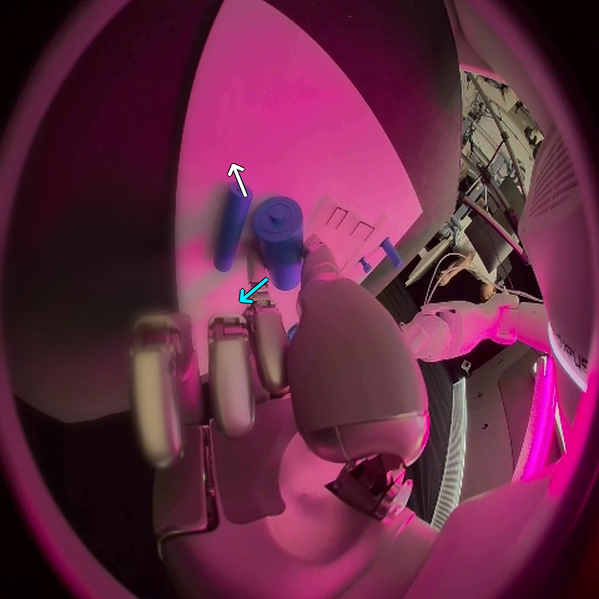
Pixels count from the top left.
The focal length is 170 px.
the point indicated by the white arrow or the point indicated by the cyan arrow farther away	point indicated by the cyan arrow
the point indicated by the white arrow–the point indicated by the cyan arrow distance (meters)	0.121
